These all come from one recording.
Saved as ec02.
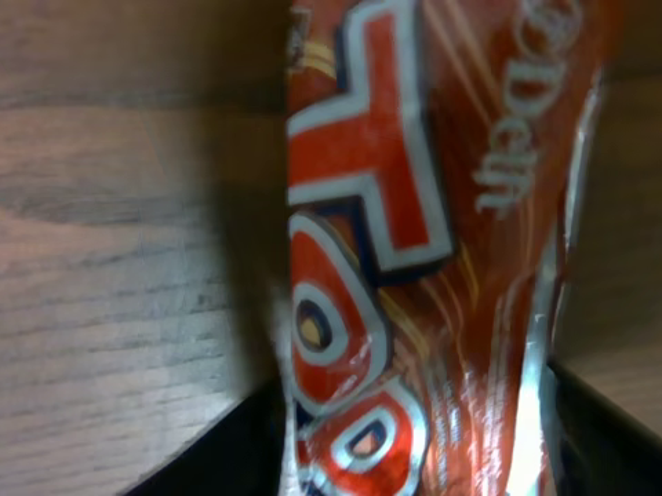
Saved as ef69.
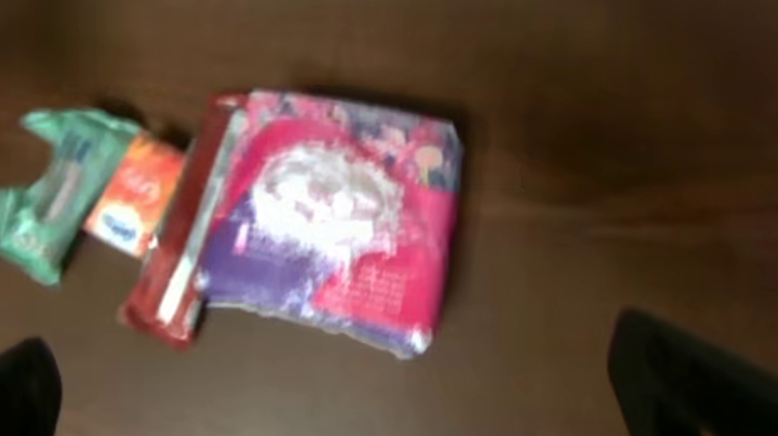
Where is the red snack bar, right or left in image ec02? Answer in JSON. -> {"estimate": "right"}
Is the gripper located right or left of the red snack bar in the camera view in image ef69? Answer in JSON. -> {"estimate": "right"}
